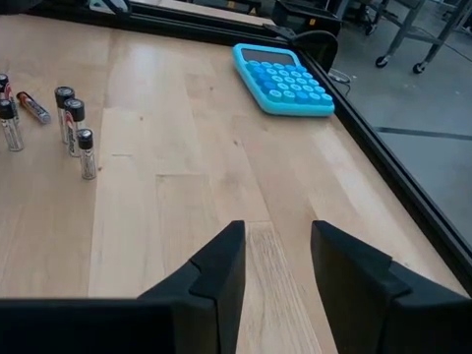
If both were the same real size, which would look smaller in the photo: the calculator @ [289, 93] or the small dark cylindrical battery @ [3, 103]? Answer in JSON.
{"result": "the calculator"}

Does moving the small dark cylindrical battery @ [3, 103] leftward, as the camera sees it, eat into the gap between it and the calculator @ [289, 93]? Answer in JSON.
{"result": "no"}

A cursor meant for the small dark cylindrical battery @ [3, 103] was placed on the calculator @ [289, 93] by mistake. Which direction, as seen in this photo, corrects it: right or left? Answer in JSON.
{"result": "left"}

